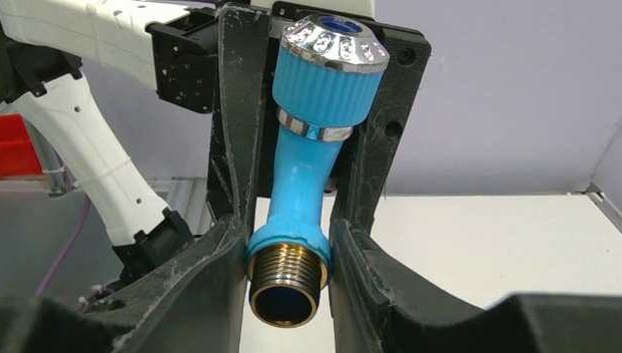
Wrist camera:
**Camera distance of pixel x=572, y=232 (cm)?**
Roughly 74.2 cm.

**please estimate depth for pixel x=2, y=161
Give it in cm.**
Roughly 79.0 cm.

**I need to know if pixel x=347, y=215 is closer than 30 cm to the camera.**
Yes.

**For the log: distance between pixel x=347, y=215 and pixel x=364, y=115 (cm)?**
Roughly 4.6 cm.

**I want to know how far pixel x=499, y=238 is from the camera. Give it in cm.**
Roughly 72.6 cm.

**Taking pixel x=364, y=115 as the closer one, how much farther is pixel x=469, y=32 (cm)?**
Roughly 53.2 cm.

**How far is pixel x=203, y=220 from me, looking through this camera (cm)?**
Roughly 74.1 cm.

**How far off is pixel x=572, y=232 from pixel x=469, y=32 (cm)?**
Roughly 37.9 cm.

